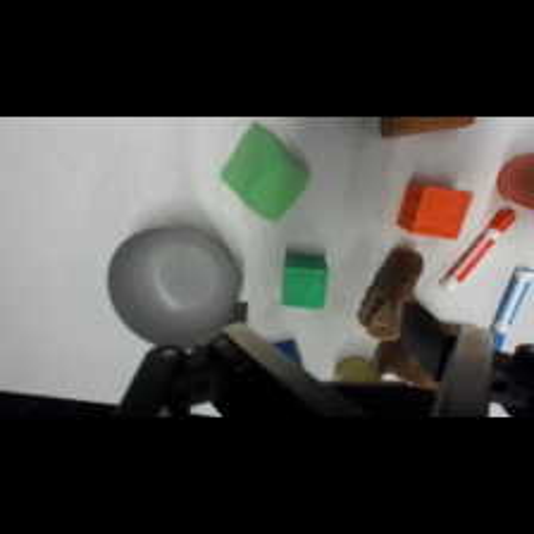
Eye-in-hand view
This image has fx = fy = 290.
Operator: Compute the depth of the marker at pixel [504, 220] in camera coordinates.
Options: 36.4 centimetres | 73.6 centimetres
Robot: 36.4 centimetres
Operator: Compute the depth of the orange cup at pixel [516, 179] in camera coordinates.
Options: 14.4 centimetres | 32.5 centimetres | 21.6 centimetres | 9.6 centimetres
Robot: 32.5 centimetres
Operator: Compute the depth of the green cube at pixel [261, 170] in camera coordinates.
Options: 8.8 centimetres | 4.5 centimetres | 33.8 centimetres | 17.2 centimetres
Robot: 33.8 centimetres
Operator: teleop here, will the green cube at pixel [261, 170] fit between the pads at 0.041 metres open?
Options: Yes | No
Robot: No
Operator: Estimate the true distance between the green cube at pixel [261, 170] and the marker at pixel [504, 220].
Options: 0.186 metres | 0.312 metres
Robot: 0.312 metres
